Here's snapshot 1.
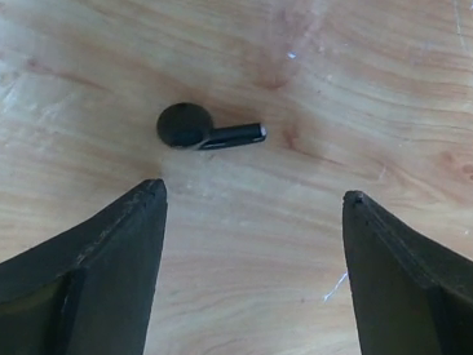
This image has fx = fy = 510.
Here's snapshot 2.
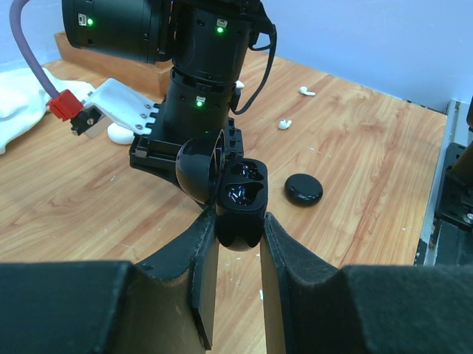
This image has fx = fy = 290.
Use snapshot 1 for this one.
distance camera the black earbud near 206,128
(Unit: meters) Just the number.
0.147
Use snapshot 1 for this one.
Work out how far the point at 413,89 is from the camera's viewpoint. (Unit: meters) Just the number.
0.159
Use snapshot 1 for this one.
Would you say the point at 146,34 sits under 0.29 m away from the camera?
Yes.
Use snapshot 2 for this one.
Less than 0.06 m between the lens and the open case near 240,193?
No.
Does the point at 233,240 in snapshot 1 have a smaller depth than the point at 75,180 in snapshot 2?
Yes.
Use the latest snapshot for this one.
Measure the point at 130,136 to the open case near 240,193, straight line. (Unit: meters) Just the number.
0.334
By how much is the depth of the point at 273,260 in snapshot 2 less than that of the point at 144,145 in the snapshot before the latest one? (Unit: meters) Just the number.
0.065
